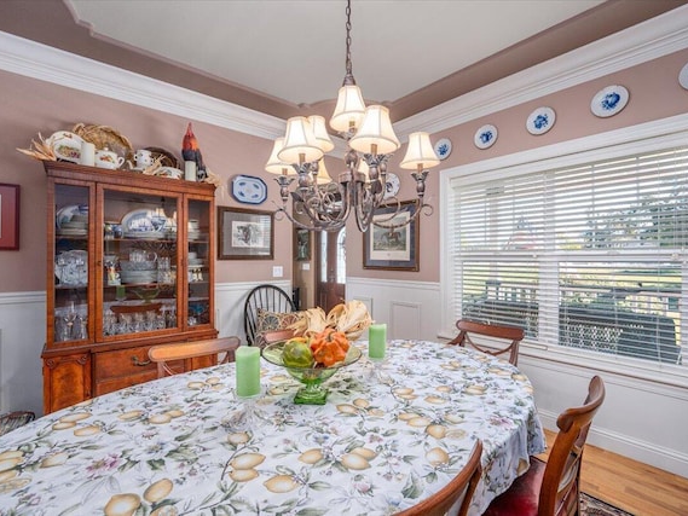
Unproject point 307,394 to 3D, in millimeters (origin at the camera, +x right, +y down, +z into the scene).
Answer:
(-126, 479, 1168)

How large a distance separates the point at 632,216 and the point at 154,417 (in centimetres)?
272

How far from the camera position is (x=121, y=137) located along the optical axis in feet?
8.01

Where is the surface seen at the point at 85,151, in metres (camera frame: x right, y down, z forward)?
(-1.64, -0.67, 2.12)

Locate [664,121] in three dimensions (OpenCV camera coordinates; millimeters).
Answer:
(1836, -782, 1908)

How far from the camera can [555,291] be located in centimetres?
241

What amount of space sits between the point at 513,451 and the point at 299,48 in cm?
243

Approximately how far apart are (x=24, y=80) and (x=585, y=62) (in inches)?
144

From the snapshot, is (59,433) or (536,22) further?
(536,22)

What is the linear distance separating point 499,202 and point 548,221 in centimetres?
40

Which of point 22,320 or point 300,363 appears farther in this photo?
point 22,320

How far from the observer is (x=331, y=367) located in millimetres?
1149

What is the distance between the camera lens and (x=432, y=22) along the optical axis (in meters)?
1.94

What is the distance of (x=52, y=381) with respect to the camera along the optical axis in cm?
199

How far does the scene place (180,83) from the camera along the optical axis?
8.69ft

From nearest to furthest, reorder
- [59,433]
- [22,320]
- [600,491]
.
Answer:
[59,433] < [600,491] < [22,320]

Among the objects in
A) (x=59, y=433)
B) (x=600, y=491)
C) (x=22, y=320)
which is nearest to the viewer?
(x=59, y=433)

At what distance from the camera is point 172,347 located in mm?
1581

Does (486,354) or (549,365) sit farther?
(549,365)

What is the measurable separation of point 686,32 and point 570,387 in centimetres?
221

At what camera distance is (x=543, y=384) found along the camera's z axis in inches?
95.5

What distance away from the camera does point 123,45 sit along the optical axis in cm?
217

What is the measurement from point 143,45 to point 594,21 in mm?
2746
